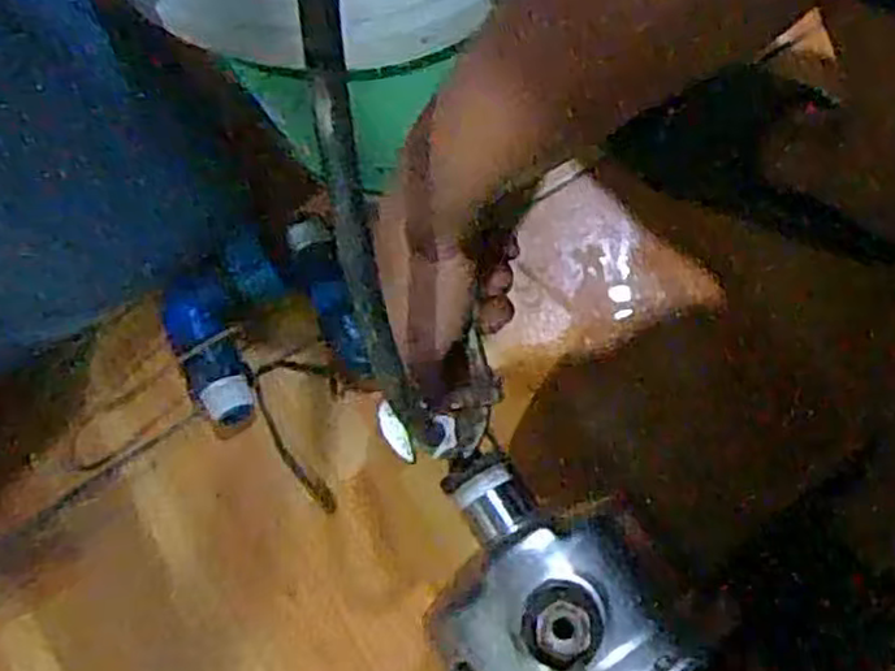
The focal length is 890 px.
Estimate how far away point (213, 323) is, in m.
0.633
